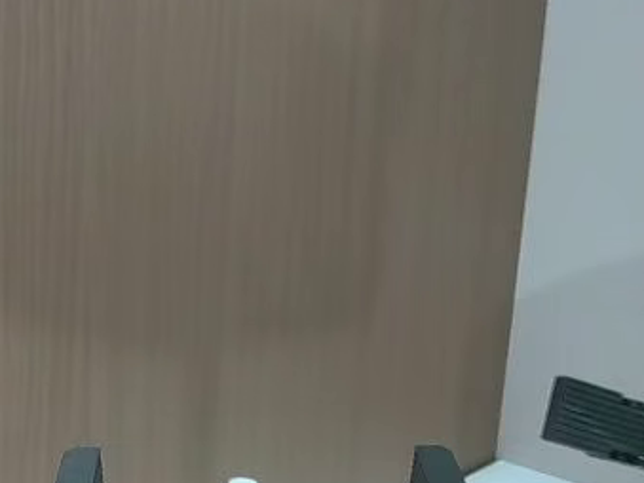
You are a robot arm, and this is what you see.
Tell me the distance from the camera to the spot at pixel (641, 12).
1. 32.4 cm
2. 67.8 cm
2.
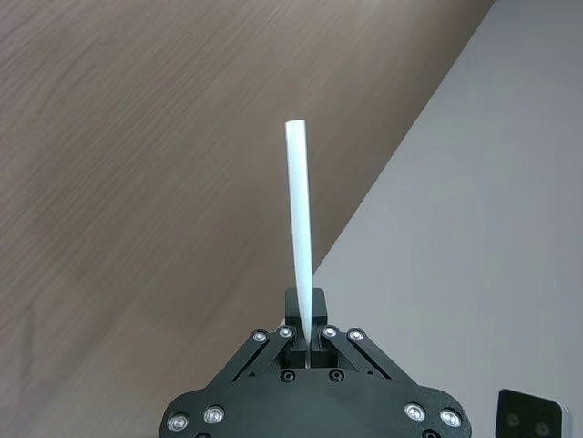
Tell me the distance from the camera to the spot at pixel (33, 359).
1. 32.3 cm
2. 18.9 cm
1.
